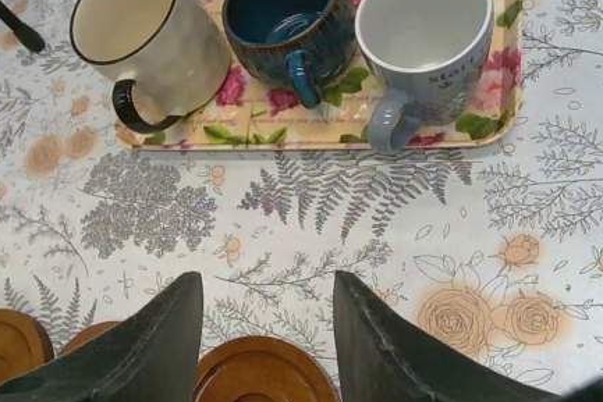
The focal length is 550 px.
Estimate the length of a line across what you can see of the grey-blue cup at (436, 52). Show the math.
Real size: about 6.1 cm
Opposite edges: (366, 61), (489, 46)
Apparent size = sqrt((489 - 366)^2 + (61 - 46)^2) = 124 px
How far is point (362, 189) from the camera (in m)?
0.359
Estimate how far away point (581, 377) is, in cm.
28.1
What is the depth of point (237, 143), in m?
0.403
